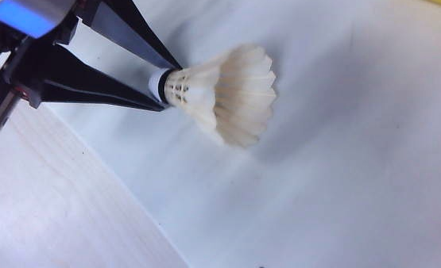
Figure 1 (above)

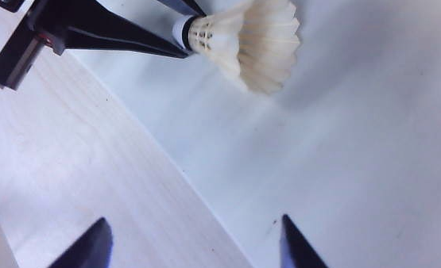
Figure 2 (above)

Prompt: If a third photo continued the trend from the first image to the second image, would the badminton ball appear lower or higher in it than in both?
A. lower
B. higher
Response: B

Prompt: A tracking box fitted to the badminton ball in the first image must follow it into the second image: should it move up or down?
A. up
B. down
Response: A

